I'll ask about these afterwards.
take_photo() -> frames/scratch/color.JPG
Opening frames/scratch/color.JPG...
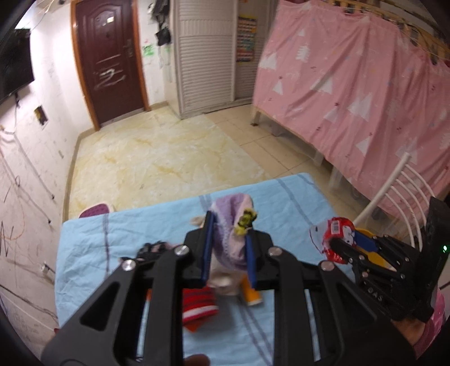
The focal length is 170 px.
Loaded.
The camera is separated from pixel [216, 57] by 1.686 m.
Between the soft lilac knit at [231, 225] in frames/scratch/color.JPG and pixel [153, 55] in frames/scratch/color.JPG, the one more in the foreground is the soft lilac knit at [231, 225] in frames/scratch/color.JPG.
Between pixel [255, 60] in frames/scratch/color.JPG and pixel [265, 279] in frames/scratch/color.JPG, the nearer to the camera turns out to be pixel [265, 279] in frames/scratch/color.JPG.
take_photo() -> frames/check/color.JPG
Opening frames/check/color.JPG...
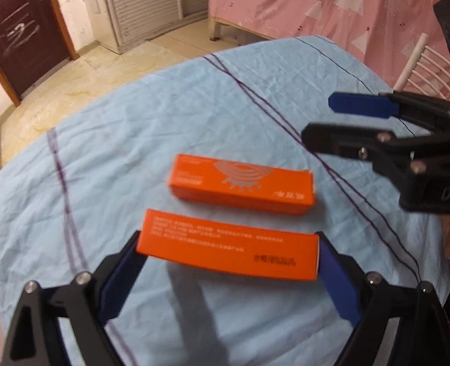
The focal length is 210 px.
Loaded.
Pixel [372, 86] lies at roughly 0.229 m from the camera.
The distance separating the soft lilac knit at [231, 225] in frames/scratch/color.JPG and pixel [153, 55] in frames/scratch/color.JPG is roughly 2.514 m.
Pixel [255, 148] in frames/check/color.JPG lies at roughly 0.169 m from the camera.
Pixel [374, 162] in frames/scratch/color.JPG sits 0.913 m from the camera.
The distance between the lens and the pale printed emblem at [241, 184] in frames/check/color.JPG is 0.129 m.
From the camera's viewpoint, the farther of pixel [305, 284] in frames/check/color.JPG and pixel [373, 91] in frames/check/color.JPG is pixel [373, 91] in frames/check/color.JPG.
